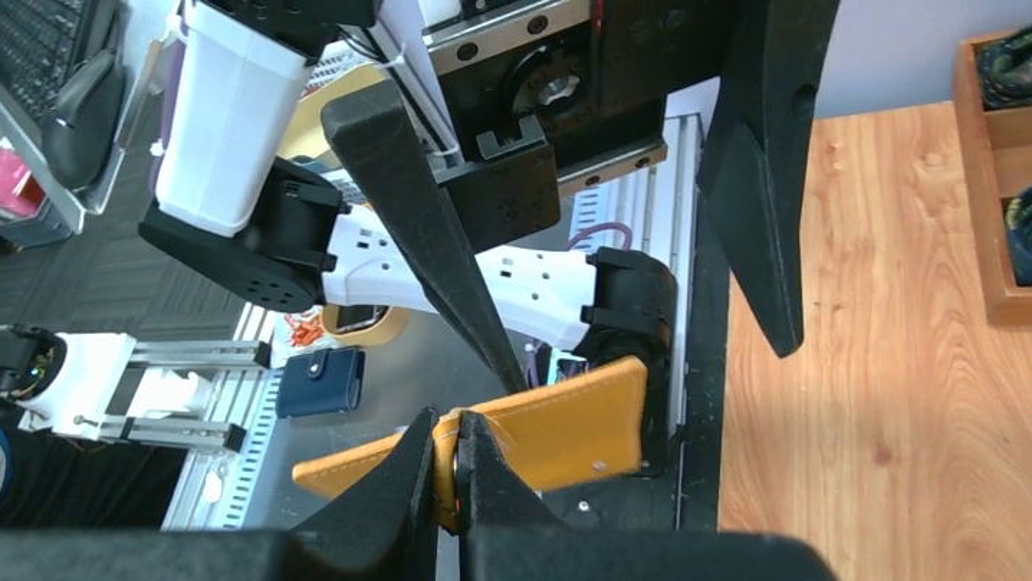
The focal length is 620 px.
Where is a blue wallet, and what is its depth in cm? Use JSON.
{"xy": [322, 374], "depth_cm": 70.7}
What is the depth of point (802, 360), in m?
0.518
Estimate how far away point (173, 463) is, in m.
1.043
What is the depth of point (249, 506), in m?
0.692
